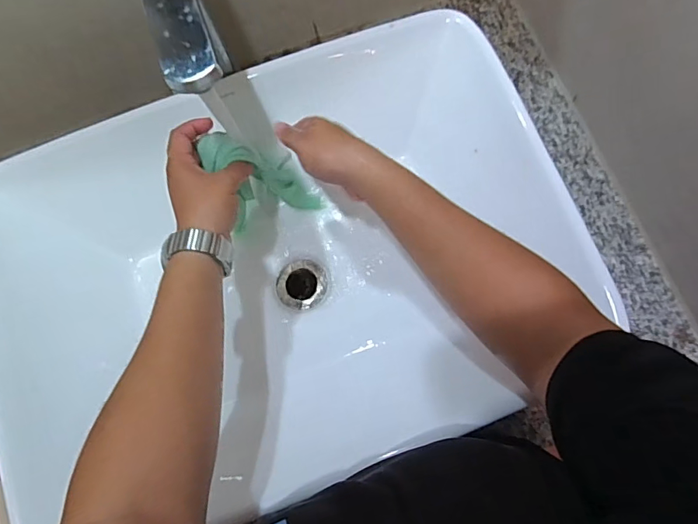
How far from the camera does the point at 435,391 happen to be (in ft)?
1.421

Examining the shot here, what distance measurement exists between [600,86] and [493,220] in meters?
0.220

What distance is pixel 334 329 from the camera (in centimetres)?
52.3

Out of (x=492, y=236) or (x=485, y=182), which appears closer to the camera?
(x=492, y=236)

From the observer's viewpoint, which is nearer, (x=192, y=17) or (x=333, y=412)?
(x=192, y=17)

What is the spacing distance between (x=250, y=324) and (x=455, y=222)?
0.285m

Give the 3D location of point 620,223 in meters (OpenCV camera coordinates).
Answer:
(0.340, -0.047, 0.546)

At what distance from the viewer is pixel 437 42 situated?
501 mm

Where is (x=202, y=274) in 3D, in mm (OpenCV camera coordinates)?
(-120, 12, 389)

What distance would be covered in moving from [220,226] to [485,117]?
0.298 meters

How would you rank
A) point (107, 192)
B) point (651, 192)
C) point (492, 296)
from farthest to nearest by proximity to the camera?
1. point (107, 192)
2. point (651, 192)
3. point (492, 296)

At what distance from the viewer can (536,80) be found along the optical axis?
2.003ft

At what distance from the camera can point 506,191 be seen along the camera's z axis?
1.578ft

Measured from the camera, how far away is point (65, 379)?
49.7 cm

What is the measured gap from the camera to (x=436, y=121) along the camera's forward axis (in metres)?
0.523

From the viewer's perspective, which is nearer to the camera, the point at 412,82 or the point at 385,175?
the point at 385,175

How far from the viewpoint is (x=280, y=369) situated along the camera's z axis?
0.515 meters

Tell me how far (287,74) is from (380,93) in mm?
106

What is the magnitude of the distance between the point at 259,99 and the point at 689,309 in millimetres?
550

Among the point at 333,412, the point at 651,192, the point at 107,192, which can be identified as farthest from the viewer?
the point at 107,192

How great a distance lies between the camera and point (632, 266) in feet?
1.747

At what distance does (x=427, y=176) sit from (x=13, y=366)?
0.471 meters

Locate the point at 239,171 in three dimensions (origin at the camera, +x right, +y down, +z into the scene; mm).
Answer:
(-100, -83, 441)
